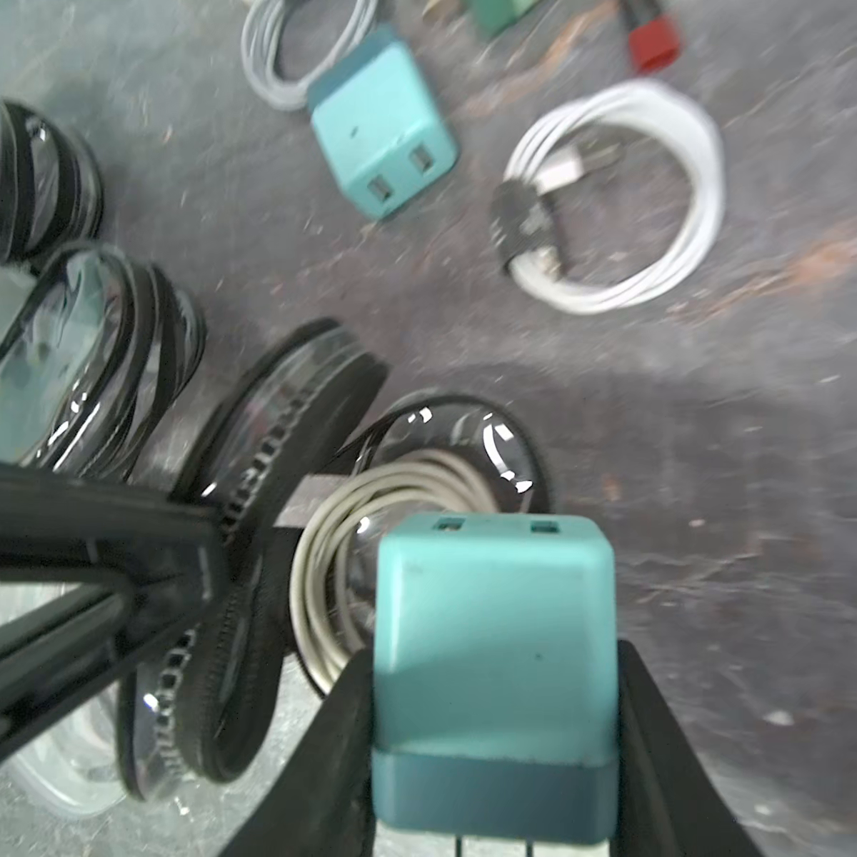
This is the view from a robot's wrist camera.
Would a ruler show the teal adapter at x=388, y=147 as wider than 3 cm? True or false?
true
